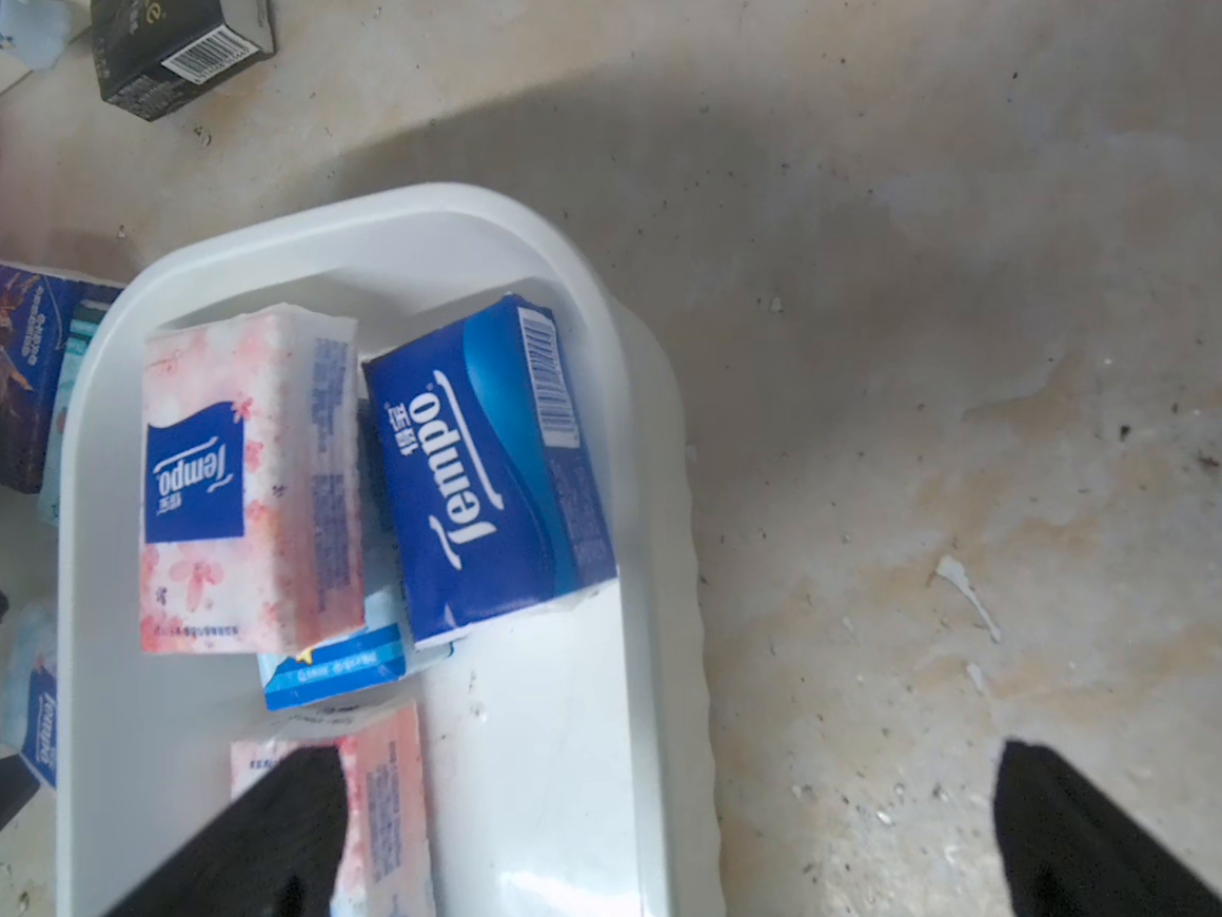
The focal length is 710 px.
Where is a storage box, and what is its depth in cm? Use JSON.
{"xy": [178, 10], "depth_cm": 24.5}
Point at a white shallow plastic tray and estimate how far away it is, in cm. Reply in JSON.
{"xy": [565, 707], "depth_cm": 19.9}
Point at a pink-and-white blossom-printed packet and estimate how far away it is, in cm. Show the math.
Position in the image: (249, 387)
Endpoints: (146, 479), (358, 479)
Apparent span = 358 - 146 = 212 px
Real span ≈ 5.1 cm
Depth = focal length · real span / apparent span = 710 · 5.1 / 212 = 17.1 cm
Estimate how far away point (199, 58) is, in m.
0.25
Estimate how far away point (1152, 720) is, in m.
0.15
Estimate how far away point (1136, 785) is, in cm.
15.2
